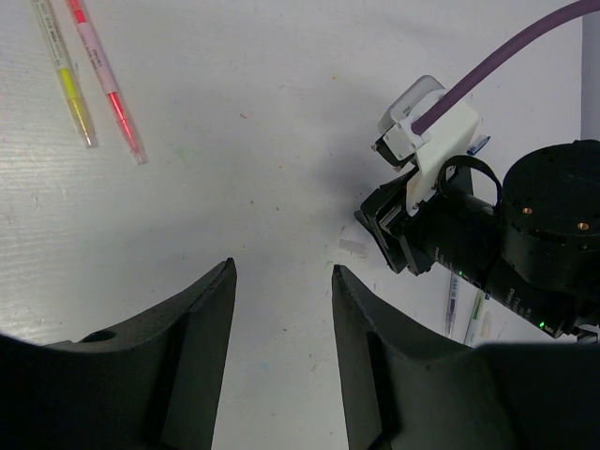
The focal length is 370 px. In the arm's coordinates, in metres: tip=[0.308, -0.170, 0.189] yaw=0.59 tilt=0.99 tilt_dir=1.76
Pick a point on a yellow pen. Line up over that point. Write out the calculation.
Yellow pen: pixel (78, 108)
Going straight down, the gripper lands at: (182, 246)
Offset right in the picture: about -0.075 m
Offset up in the picture: about 0.100 m
Picture right, in the arm's axes = (cos(yaw), sin(yaw)) = (cos(0.59), sin(0.59)) = (0.831, 0.556)
Picture up, in the arm's axes = (-sin(yaw), cos(yaw)) = (-0.556, 0.831)
Move = offset right * picture right + offset up * picture up = -0.075 * (0.831, 0.556) + 0.100 * (-0.556, 0.831) = (-0.118, 0.041) m
Target = tip + move = (0.308, -0.170) + (-0.118, 0.041) = (0.190, -0.129) m
Distance to move = sqrt((-0.118)^2 + 0.041^2) = 0.125 m
Lined up before the move (within 0.02 m)? 0.125 >= 0.02, so no
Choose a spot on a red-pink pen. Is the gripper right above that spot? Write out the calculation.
Red-pink pen: pixel (88, 35)
Going straight down, the gripper lands at: (182, 246)
Offset right in the picture: about -0.070 m
Offset up in the picture: about 0.151 m
Picture right, in the arm's axes = (cos(yaw), sin(yaw)) = (cos(0.59), sin(0.59)) = (0.831, 0.556)
Picture up, in the arm's axes = (-sin(yaw), cos(yaw)) = (-0.556, 0.831)
Move = offset right * picture right + offset up * picture up = -0.070 * (0.831, 0.556) + 0.151 * (-0.556, 0.831) = (-0.142, 0.087) m
Target = tip + move = (0.308, -0.170) + (-0.142, 0.087) = (0.166, -0.083) m
Distance to move = sqrt((-0.142)^2 + 0.087^2) = 0.167 m
Lined up (within 0.02 m)? 0.167 >= 0.02, so no
